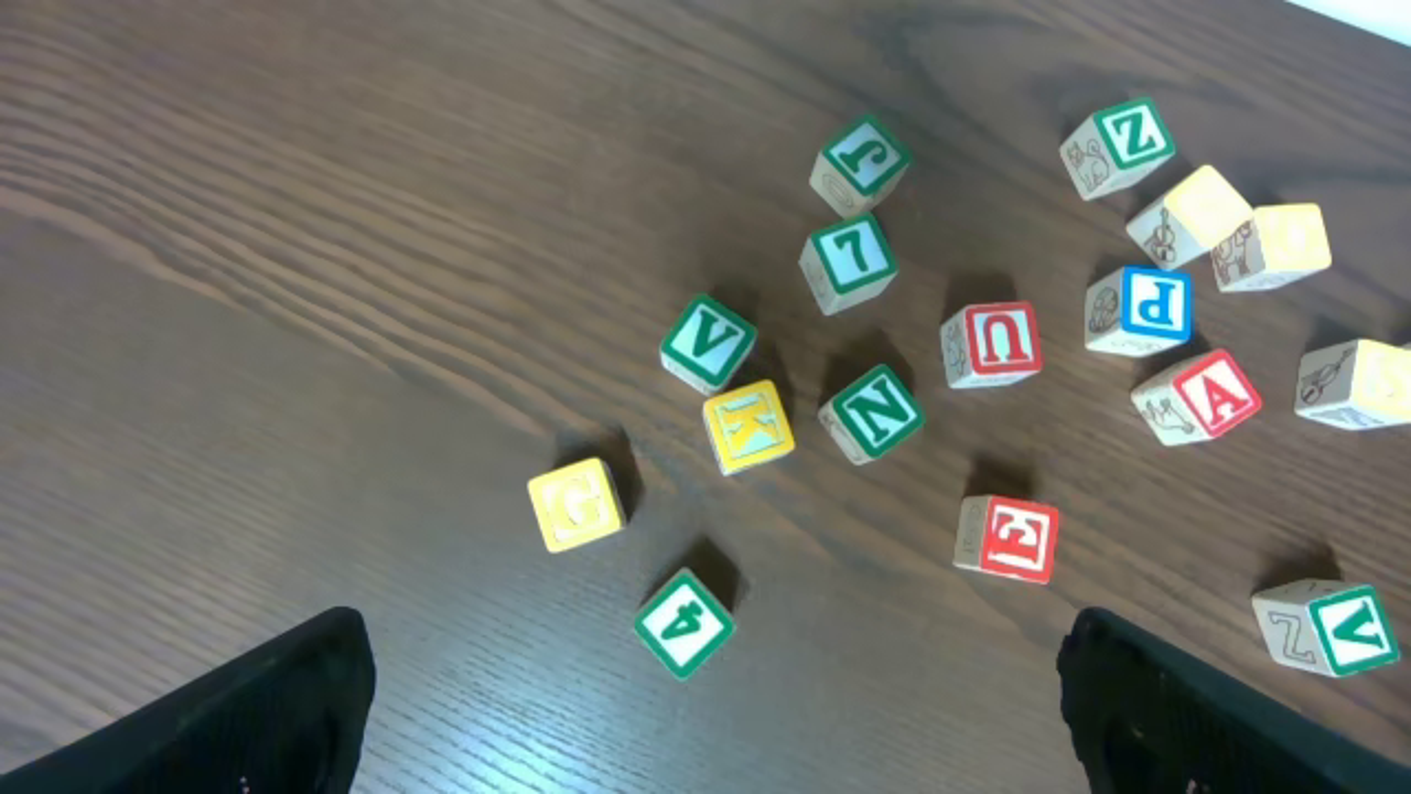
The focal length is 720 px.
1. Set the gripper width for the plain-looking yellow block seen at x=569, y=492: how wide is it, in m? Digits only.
0.032
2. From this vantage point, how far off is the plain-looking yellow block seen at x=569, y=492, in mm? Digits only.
282
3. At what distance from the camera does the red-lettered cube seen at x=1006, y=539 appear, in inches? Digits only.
11.1
